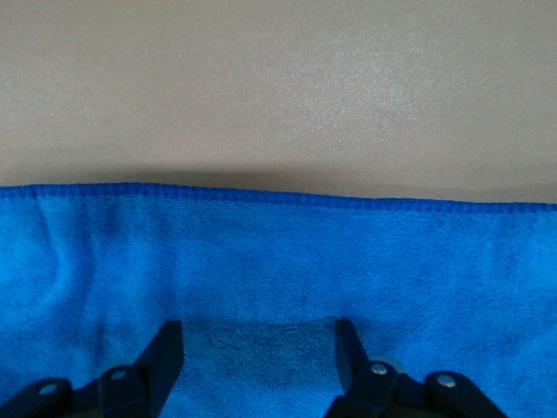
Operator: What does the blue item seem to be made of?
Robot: It seems to be made of soft, fuzzy fabric, like microfiber.
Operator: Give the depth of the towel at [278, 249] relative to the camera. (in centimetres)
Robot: Roughly 14.8 cm
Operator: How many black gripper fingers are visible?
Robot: Two fingers.
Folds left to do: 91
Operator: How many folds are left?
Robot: 91 folds.
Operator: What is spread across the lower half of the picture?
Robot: It is a blue towel or cloth.
